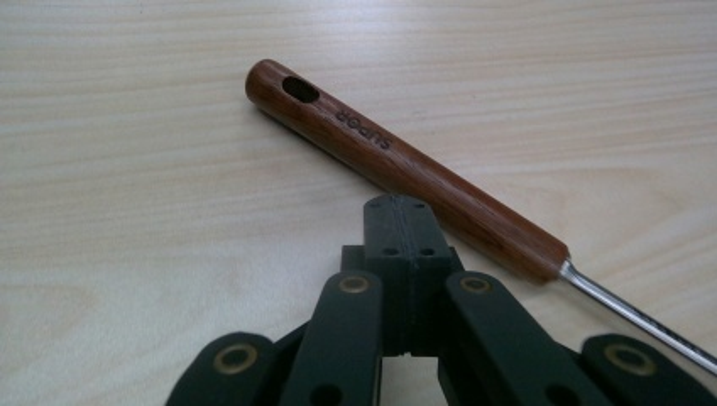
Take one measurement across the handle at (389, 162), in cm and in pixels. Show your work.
Real size ≈ 12.8 cm
Edges: (248, 72), (558, 270)
Size in pixels = √((558 - 248)² + (270 - 72)²) = 368 px
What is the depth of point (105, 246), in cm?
11.9
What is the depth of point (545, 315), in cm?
12.7
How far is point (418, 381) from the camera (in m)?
0.113
